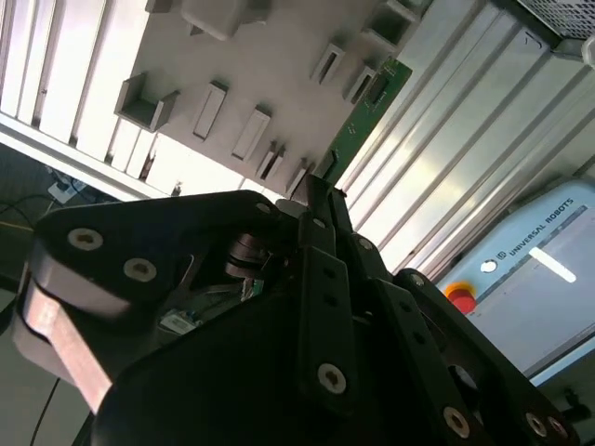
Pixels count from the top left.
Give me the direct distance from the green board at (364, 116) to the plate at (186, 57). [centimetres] roughly 23.6 centimetres
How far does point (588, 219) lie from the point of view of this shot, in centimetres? 37.8 centimetres.
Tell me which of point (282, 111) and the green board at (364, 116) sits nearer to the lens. I'd say the green board at (364, 116).
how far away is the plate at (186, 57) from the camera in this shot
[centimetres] 33.5 centimetres from the camera.
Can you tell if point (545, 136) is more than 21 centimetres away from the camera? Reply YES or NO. YES
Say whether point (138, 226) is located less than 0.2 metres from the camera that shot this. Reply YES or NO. YES
